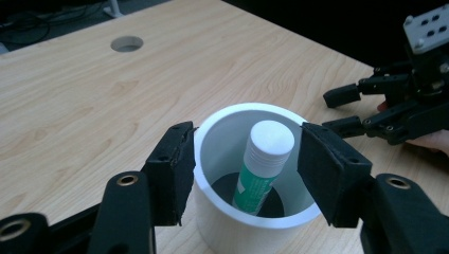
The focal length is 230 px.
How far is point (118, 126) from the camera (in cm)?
25.8
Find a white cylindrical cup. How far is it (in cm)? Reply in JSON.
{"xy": [237, 232], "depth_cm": 12.3}
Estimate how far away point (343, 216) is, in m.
0.07
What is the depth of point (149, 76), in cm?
31.9
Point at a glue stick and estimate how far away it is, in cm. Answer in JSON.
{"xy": [270, 143], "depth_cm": 12.6}
